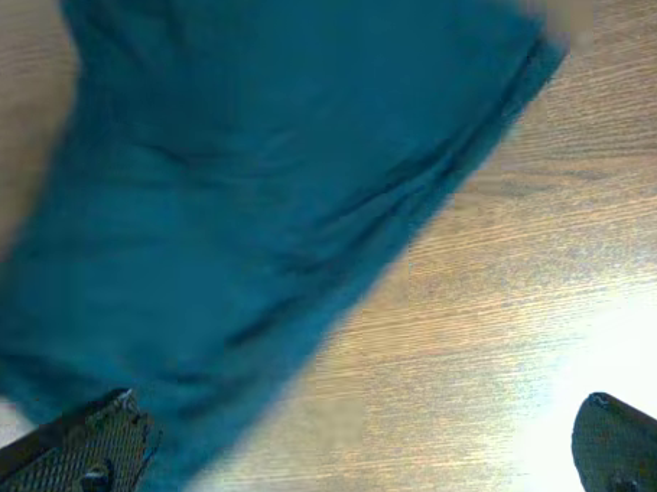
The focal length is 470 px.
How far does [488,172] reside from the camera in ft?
1.066

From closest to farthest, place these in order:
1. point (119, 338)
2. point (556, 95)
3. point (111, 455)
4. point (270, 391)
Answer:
point (111, 455)
point (556, 95)
point (270, 391)
point (119, 338)

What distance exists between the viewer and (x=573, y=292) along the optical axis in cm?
31.3

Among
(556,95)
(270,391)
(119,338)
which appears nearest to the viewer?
(556,95)

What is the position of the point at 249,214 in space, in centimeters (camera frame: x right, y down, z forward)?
(-6.1, -2.5, 36.8)

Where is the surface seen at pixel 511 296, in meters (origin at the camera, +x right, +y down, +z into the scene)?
(0.130, 0.036, 0.324)

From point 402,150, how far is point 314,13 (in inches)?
4.71

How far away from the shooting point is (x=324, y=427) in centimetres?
35.9

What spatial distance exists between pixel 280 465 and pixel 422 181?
24.5 cm

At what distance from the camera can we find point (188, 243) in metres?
0.381

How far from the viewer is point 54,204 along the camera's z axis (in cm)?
41.0

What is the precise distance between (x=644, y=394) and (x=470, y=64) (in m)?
0.258

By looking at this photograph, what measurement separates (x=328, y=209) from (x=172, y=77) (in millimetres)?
165

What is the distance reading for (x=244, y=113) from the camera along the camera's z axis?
36.1 cm

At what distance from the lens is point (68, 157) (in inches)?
15.97

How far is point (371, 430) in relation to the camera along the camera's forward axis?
0.350m

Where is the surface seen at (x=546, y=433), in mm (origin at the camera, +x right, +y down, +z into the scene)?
(154, 133, 321)

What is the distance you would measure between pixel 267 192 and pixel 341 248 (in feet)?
0.236

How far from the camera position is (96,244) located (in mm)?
400

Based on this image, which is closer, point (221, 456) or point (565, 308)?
point (565, 308)

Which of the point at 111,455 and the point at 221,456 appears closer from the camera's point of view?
the point at 111,455

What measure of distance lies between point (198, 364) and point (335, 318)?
12.0 cm
